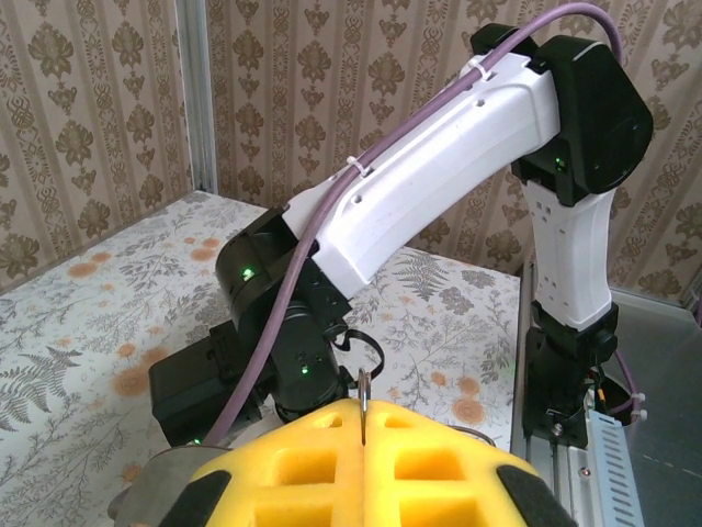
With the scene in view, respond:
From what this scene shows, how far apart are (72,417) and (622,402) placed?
660 mm

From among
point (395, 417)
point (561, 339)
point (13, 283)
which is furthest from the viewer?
point (13, 283)

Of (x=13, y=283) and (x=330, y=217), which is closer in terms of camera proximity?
(x=330, y=217)

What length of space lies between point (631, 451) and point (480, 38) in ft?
1.582

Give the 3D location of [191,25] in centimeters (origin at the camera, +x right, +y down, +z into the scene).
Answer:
(-31.7, -46.2, 82.1)

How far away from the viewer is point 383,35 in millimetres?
728

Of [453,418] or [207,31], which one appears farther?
[207,31]

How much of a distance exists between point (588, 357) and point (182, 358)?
0.433 m

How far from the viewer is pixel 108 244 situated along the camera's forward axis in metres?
0.735

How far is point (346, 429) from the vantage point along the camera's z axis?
7.7 cm

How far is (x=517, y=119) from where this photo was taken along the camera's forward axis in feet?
0.870

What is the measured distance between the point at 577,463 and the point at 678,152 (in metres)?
0.510

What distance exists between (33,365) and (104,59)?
49.6 centimetres

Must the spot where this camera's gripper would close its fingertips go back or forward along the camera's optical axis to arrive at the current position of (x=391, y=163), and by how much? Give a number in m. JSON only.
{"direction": "forward", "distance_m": 0.168}

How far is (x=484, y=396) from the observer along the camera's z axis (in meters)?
0.540

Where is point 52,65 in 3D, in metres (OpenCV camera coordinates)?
(-0.444, -0.292, 0.621)

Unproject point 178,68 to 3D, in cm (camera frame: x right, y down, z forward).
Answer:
(-35.4, -39.2, 84.9)

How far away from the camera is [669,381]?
597mm

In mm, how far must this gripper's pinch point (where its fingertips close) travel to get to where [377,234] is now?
179

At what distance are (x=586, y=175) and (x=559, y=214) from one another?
0.067 metres

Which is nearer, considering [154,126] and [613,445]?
[613,445]

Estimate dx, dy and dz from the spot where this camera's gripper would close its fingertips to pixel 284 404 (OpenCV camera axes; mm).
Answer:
(-50, 62, 200)

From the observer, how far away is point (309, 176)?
91.5 cm

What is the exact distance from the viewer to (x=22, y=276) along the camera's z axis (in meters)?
0.660

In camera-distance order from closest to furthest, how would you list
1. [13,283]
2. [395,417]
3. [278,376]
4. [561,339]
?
[395,417] < [278,376] < [561,339] < [13,283]

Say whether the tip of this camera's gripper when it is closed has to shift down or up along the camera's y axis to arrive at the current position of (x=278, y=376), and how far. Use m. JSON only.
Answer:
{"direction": "down", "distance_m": 0.037}

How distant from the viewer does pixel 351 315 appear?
644 mm
